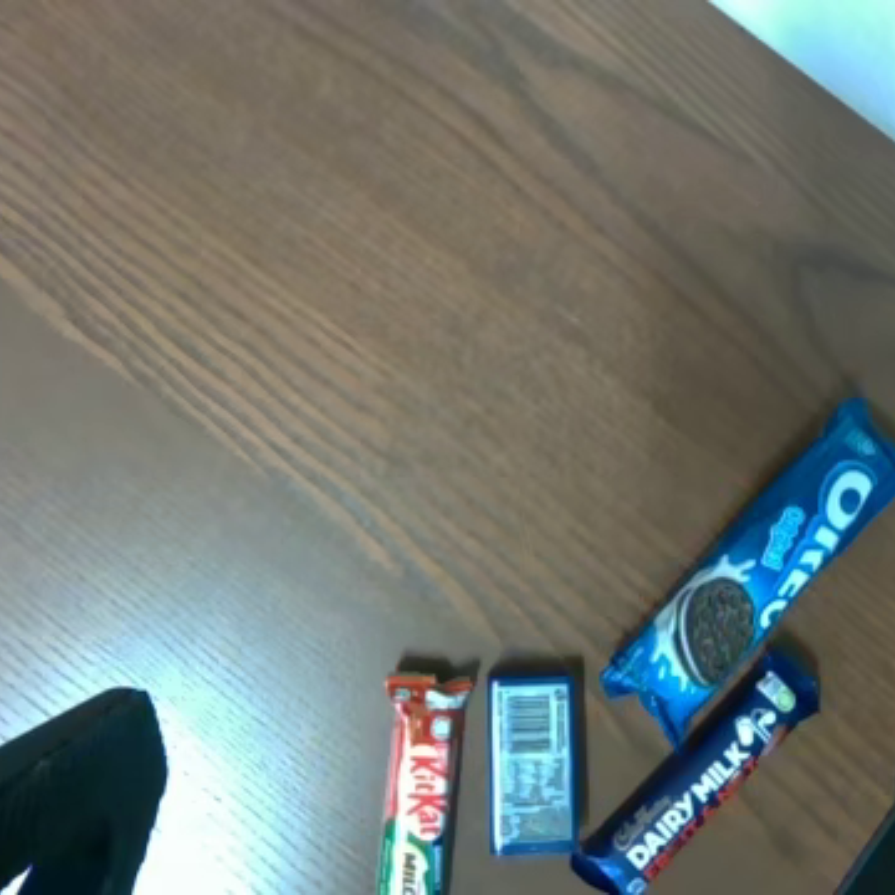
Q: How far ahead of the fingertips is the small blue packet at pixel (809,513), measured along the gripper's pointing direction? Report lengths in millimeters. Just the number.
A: 253
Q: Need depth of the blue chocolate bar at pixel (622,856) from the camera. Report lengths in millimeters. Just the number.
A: 370
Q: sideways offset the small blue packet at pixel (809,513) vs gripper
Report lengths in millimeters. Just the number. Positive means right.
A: 132
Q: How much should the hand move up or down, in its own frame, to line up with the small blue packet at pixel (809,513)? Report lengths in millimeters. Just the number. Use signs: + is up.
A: -120
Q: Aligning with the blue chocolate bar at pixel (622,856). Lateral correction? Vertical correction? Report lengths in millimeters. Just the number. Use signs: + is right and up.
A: (45, -259)
